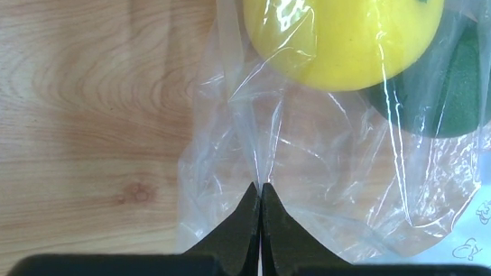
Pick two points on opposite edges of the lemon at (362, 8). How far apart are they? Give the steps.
Actual span ≈ 8.0 cm
Endpoints: (244, 8), (442, 8)
Span in the image = 442 - 244 = 198 px
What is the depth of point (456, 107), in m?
0.216
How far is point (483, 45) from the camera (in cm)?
20.5
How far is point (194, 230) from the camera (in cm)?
18.7
